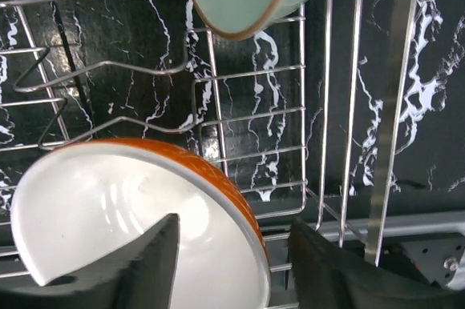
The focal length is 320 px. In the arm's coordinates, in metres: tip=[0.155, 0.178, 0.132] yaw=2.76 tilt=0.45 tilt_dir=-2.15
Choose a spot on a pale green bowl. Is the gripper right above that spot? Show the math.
Pale green bowl: pixel (236, 13)
Spot straight below the gripper: (220, 146)
Error right in the image ≈ 0.004 m
Error up in the image ≈ 0.091 m
Image right, in the arm's axes = (cos(yaw), sin(yaw)) = (cos(2.76), sin(2.76)) = (-0.928, 0.372)
Image up, in the arm's axes = (-sin(yaw), cos(yaw)) = (-0.372, -0.928)
Move = error right × image right + error up × image up = 0.004 × (-0.928, 0.372) + 0.091 × (-0.372, -0.928) = (-0.038, -0.083) m
New position = tip + move = (0.155, 0.178) + (-0.038, -0.083) = (0.117, 0.095) m
Distance to move = √((-0.038)² + (-0.083)²) = 0.091 m
Lined up (within 0.02 m)? 0.091 ≥ 0.02, so no
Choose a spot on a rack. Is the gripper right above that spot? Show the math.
Rack: pixel (20, 2)
Spot straight below the gripper: (220, 146)
Error right in the image ≈ -0.127 m
Error up in the image ≈ 0.104 m
Image right, in the arm's axes = (cos(yaw), sin(yaw)) = (cos(2.76), sin(2.76)) = (-0.928, 0.372)
Image up, in the arm's axes = (-sin(yaw), cos(yaw)) = (-0.372, -0.928)
Move = error right × image right + error up × image up = -0.127 × (-0.928, 0.372) + 0.104 × (-0.372, -0.928) = (0.079, -0.144) m
New position = tip + move = (0.155, 0.178) + (0.079, -0.144) = (0.234, 0.034) m
Distance to move = √(0.079² + (-0.144)²) = 0.164 m
Lined up (within 0.02 m)? 0.164 ≥ 0.02, so no
